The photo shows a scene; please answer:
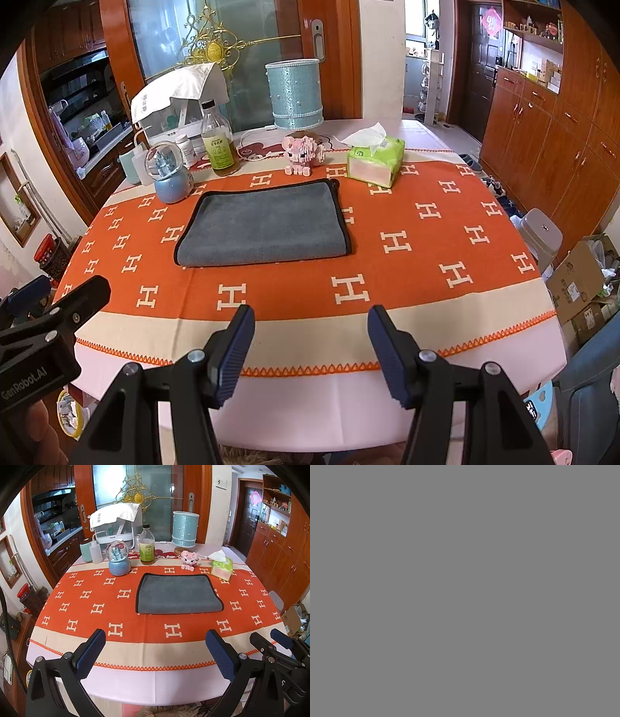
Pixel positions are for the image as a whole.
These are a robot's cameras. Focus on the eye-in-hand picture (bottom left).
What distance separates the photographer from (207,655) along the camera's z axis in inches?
10.92

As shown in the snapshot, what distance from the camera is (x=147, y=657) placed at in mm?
284

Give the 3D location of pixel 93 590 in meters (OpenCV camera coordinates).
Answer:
(-0.260, -0.024, 0.460)

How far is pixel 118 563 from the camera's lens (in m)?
0.472

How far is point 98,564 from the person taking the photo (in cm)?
60.0

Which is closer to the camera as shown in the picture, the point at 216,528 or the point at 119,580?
the point at 119,580

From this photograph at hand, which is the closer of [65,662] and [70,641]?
[65,662]

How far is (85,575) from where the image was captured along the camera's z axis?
538 mm

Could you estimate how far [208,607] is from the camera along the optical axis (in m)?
0.366

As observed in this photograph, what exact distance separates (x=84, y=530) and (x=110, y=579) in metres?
0.612

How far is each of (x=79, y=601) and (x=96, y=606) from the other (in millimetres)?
100

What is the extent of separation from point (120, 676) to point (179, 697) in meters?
0.158

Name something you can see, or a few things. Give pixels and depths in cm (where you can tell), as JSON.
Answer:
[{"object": "pink brick pig", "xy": [189, 560], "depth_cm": 50.9}, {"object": "grey towel", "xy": [178, 595], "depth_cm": 41.4}, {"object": "snow globe", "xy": [119, 560], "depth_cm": 47.3}, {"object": "tabletop", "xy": [58, 639], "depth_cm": 29.8}, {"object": "tissue pack", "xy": [222, 568], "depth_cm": 46.2}, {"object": "glass bottle", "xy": [147, 546]}]

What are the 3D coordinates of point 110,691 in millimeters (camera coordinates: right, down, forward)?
(-110, 241, 214)

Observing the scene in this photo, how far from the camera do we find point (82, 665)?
66 millimetres

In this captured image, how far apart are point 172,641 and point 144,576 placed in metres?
0.261

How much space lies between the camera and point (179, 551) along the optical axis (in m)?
0.633

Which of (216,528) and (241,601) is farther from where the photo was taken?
(216,528)
